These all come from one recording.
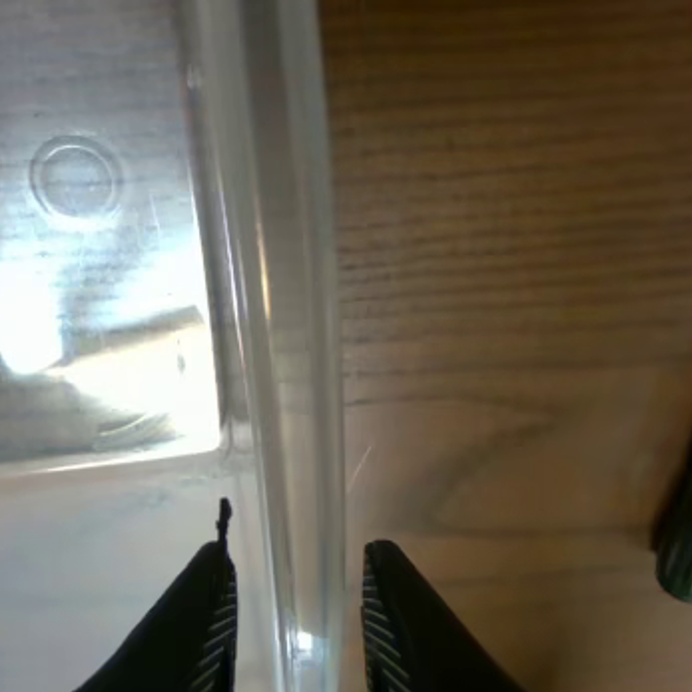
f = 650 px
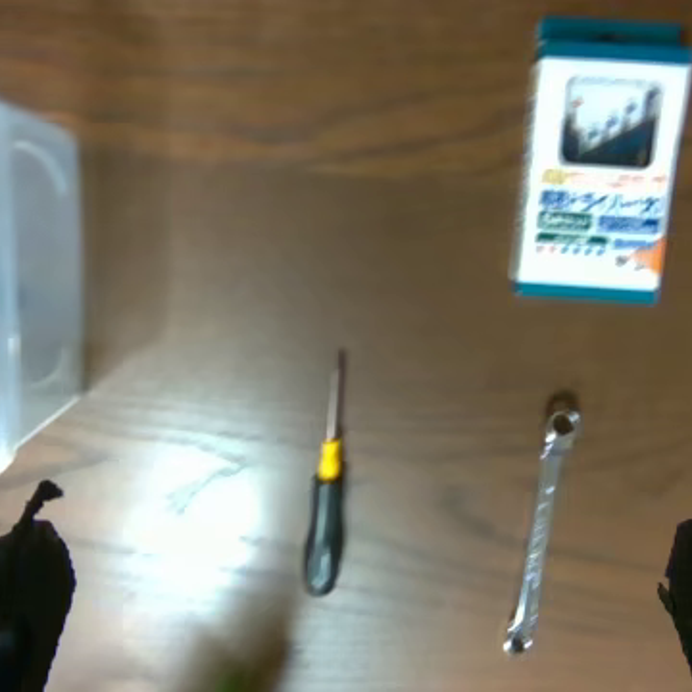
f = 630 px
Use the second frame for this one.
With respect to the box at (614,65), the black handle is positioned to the left in the frame.
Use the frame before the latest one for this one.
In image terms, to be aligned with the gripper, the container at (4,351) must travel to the right.
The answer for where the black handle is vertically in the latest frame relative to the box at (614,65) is down.
